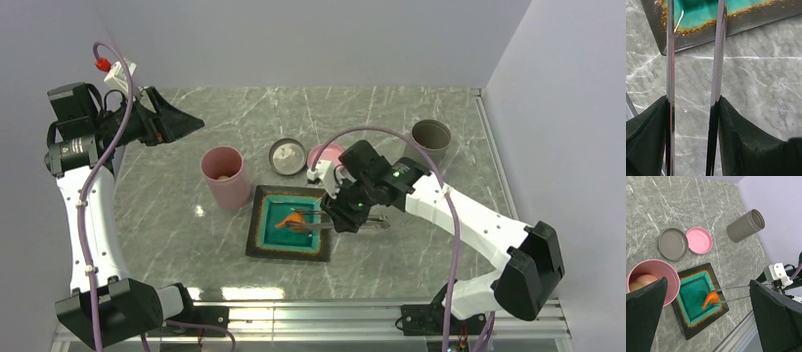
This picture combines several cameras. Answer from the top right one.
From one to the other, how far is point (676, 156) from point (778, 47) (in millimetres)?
228

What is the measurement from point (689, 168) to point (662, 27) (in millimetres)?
230

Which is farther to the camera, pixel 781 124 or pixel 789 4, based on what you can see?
pixel 781 124

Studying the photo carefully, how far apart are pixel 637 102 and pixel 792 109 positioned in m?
0.225

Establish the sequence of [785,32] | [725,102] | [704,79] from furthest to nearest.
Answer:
[704,79] > [785,32] > [725,102]

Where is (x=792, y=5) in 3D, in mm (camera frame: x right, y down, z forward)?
(86, -91, 226)

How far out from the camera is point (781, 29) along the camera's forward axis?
254 mm

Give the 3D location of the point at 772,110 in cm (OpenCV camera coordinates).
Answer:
(8.2, 3.1, 29.5)

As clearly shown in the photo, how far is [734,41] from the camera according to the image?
0.263 meters

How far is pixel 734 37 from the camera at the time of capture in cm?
26.1

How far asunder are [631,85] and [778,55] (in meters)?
0.209

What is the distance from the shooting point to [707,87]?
0.949 feet

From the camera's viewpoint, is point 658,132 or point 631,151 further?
point 658,132

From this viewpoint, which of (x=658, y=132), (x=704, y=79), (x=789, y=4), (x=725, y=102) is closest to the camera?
(x=658, y=132)

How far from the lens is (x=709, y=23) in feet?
0.787

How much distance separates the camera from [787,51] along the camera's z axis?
26.4 centimetres

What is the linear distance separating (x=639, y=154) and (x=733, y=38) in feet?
0.699

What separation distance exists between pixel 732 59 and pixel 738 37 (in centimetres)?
3.0

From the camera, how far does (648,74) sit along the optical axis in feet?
0.946

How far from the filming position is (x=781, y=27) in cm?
25.4

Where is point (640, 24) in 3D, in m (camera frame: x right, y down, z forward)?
(-0.097, -0.084, 0.263)

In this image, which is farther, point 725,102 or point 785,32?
point 785,32

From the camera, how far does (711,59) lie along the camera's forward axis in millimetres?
274
